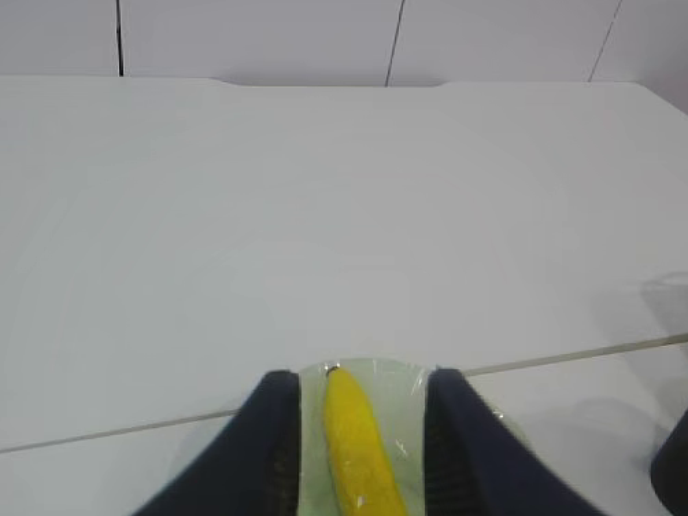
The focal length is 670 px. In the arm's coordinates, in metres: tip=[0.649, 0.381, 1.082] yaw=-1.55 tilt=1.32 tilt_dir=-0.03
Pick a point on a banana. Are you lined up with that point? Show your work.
Banana: at (372, 497)
Going straight down, the gripper lands: below the image
Offset right in the image ≈ 0.058 m
Offset up in the image ≈ 0.175 m
Image right, in the arm's axes = (cos(yaw), sin(yaw)) = (cos(-1.55), sin(-1.55)) = (0.021, -1.000)
Image up, in the arm's axes = (-sin(yaw), cos(yaw)) = (1.000, 0.021)
Move = offset right · image right + offset up · image up = 0.058 · (0.021, -1.000) + 0.175 · (1.000, 0.021) = (0.176, -0.054) m
Target = tip + move = (0.649, 0.381) + (0.176, -0.054) = (0.825, 0.327) m
Length of the move = √(0.176² + (-0.054)²) = 0.184 m
Lined up (within 0.02 m)? 0.184 ≥ 0.02, so no
